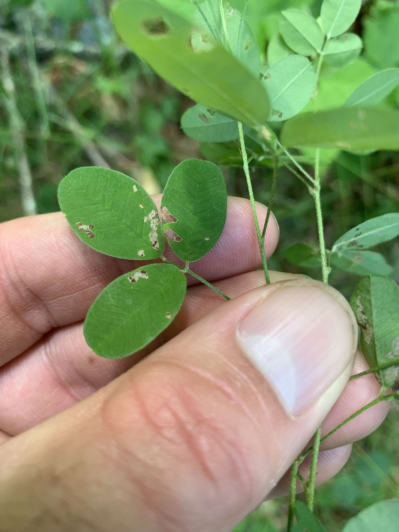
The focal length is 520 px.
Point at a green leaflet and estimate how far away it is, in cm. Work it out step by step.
Pixel: (111, 213)
Opposite edges: (65, 177), (161, 252)
Span in pixels = sqrt((161 - 65)^2 + (252 - 177)^2) = 122 px
True span: about 1.6 cm
Depth = focal length * true span / span in pixels = 520 * 1.6 / 122 = 6.8 cm
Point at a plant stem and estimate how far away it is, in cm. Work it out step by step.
Pixel: (253, 206)
Opposite edges: (239, 122), (268, 283)
Span in pixels = sqrt((268 - 239)^2 + (283 - 122)^2) = 164 px
True span: about 2.1 cm
Depth = focal length * true span / span in pixels = 520 * 2.1 / 164 = 6.7 cm
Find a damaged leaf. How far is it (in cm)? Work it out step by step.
Pixel: (194, 208)
Opposite edges: (189, 261), (198, 160)
Span in pixels = sqrt((198 - 189)^2 + (261 - 160)^2) = 101 px
True span: about 1.3 cm
Depth = focal length * true span / span in pixels = 520 * 1.3 / 101 = 6.7 cm
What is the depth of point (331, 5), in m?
0.07
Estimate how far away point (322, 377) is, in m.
0.06
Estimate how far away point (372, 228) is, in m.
0.07
